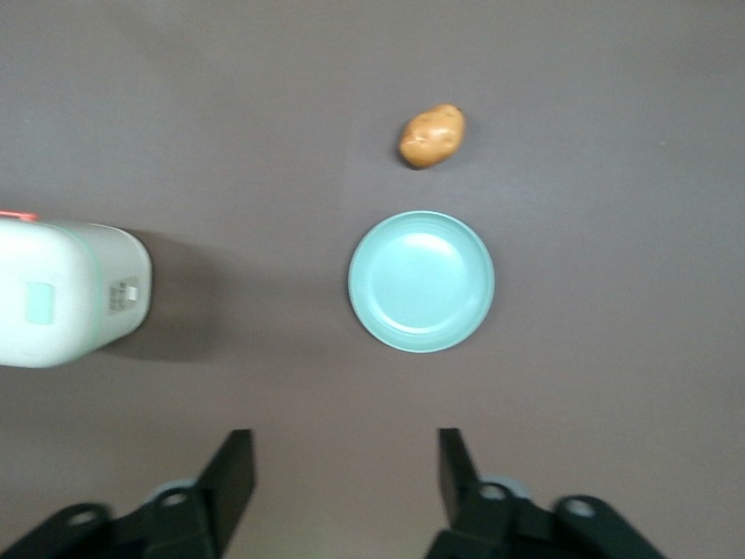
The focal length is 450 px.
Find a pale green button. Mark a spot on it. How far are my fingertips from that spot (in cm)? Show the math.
Where the fingertips would meet: pixel (349, 434), depth ≈ 15.5 cm
Pale green button: pixel (40, 294), depth ≈ 47.3 cm
Ahead = object depth - fingertip depth = 47.3 - 15.5 = 31.8 cm
Right of the fingertips ≈ -35.0 cm
Down from the fingertips ≈ -3.9 cm
Total distance = sqrt(ahead^2 + right^2 + down^2) = sqrt(31.8^2 + (-35.0)^2 + (-3.9)^2) = 47.4 cm
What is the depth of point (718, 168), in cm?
62.5
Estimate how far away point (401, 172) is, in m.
0.63
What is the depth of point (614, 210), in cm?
63.4
